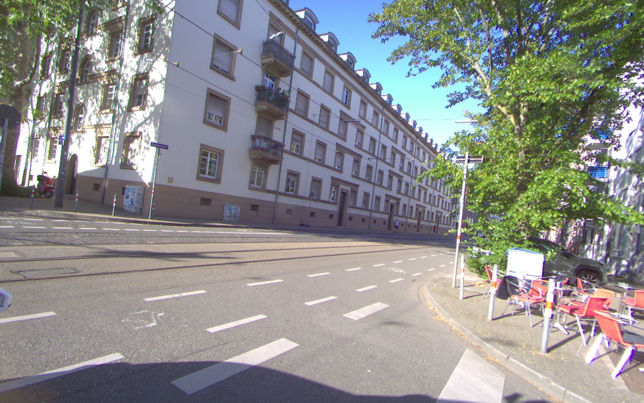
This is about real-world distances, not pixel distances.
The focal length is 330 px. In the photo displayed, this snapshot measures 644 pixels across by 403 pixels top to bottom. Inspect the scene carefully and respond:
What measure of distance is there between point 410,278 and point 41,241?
31.8 ft

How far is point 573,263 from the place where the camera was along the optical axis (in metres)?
10.8

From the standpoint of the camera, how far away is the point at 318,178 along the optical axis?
98.7ft

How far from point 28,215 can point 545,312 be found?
16.8m

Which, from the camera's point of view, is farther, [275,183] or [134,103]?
[275,183]

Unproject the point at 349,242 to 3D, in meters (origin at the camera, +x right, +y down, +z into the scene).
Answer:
(1.47, 1.78, 18.91)

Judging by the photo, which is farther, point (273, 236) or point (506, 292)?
point (273, 236)

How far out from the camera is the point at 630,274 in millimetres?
16517

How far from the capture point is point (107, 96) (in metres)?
20.8

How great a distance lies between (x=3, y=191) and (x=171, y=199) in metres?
7.38

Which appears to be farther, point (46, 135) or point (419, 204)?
point (419, 204)

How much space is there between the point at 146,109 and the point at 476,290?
17927mm

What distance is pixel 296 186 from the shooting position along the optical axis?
2773 cm

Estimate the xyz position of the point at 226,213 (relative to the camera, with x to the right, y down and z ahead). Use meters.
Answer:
(-6.21, 0.20, 21.15)

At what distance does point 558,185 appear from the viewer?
7190 millimetres

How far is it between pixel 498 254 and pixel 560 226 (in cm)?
209

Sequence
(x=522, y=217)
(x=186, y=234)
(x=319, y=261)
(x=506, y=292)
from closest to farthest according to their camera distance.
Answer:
(x=506, y=292) < (x=522, y=217) < (x=319, y=261) < (x=186, y=234)

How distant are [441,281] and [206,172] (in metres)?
15.5

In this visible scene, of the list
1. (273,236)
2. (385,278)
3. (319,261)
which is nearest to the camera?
(385,278)

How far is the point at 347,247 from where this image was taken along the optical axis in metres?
16.3

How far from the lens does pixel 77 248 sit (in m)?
7.62

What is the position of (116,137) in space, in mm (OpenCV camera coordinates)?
(-12113, -4086, 19384)

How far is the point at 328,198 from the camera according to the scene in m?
31.9
